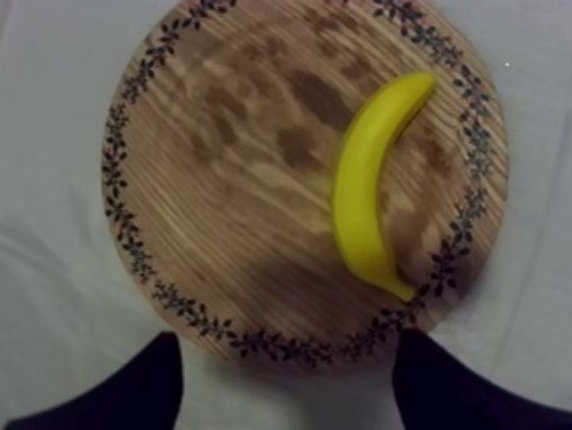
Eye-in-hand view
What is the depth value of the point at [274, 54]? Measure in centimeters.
31.9

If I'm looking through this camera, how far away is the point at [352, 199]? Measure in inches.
10.9

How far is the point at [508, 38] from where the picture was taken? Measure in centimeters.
26.9

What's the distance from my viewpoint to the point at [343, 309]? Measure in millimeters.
317

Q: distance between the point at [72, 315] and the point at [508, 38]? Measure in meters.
0.453

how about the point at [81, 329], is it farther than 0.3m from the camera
yes

